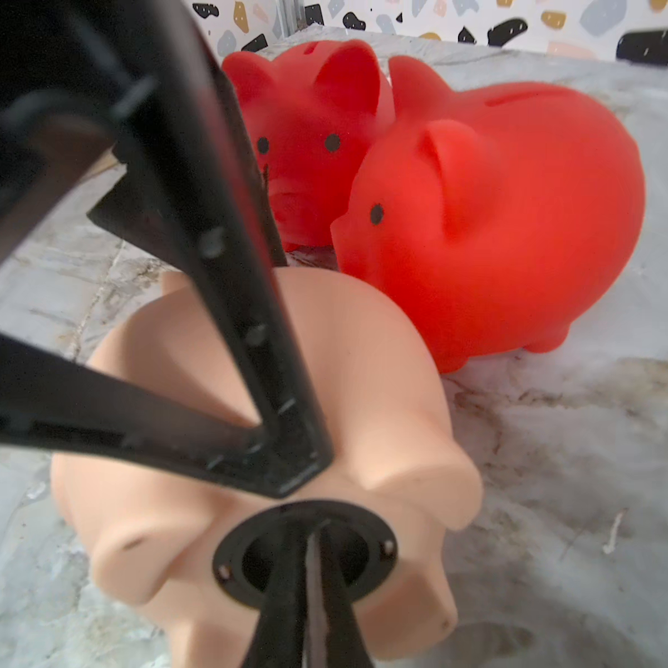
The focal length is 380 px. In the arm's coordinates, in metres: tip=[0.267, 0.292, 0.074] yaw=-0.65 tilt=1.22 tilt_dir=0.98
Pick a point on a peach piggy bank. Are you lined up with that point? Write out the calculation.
Peach piggy bank: pixel (155, 522)
Where the gripper would land if it went straight down: (308, 545)
Gap right in the image ≈ -0.023 m
Gap up in the image ≈ -0.005 m (measured parallel to the ground, though from here the point appears above the landing spot)
Image right, in the arm's axes = (cos(yaw), sin(yaw)) = (cos(-0.65), sin(-0.65)) = (0.796, -0.605)
Image up, in the arm's axes = (-sin(yaw), cos(yaw)) = (0.605, 0.796)
Move = gap right × image right + gap up × image up = -0.023 × (0.796, -0.605) + (-0.005) × (0.605, 0.796) = (-0.021, 0.010) m
Goal = tip + move = (0.267, 0.292) + (-0.021, 0.010) = (0.246, 0.302) m
Distance to move = √((-0.021)² + 0.010²) = 0.023 m
Lined up (within 0.02 m)? 0.023 ≥ 0.02, so no
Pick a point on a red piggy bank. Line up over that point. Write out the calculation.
Red piggy bank: pixel (489, 224)
Where the gripper would land if it went straight down: (308, 545)
Gap right in the image ≈ 0.063 m
Gap up in the image ≈ 0.078 m
Image right, in the arm's axes = (cos(yaw), sin(yaw)) = (cos(-0.65), sin(-0.65)) = (0.796, -0.605)
Image up, in the arm's axes = (-sin(yaw), cos(yaw)) = (0.605, 0.796)
Move = gap right × image right + gap up × image up = 0.063 × (0.796, -0.605) + 0.078 × (0.605, 0.796) = (0.097, 0.024) m
Goal = tip + move = (0.267, 0.292) + (0.097, 0.024) = (0.364, 0.316) m
Distance to move = √(0.097² + 0.024²) = 0.100 m
Lined up to begin with (within 0.02 m)? 0.100 ≥ 0.02, so no
